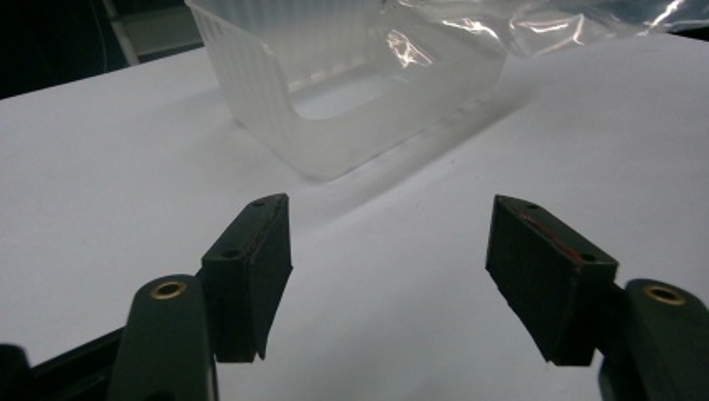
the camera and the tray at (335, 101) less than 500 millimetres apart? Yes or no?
yes
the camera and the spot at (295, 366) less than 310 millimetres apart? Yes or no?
yes
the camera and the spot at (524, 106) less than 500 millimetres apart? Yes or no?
yes
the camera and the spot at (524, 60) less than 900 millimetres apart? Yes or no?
yes
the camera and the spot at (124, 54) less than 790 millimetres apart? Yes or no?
no
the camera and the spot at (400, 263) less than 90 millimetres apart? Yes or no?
no
